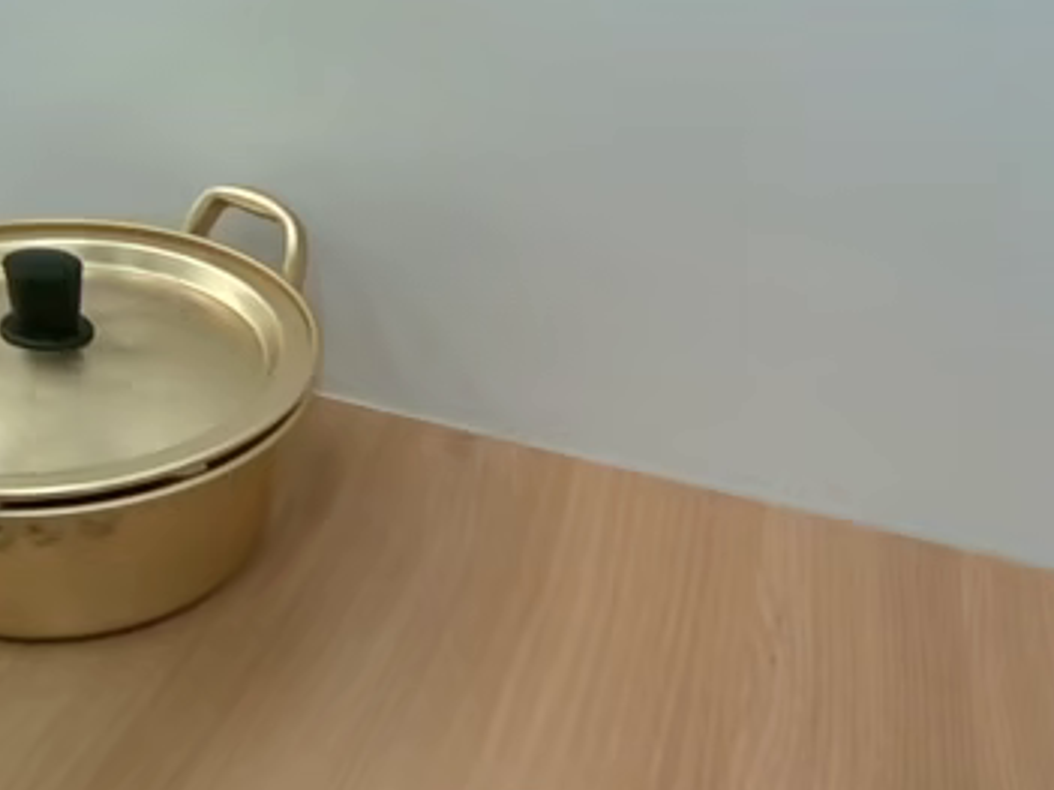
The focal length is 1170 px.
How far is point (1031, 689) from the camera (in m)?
0.43
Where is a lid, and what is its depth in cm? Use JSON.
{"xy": [1, 361], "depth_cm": 35.4}
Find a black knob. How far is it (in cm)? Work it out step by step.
Location: (43, 277)
Edge pixels: (46, 250), (46, 349)
Size in the image = 349 - 250 = 99 px
Physical size ≈ 3.0 cm
Depth = focal length · physical size / size in the image = 1170 · 3.0 / 99 = 35.5 cm
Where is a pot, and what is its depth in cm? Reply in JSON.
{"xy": [43, 416], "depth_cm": 33.8}
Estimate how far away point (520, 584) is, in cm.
43.0
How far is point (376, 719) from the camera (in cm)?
36.8
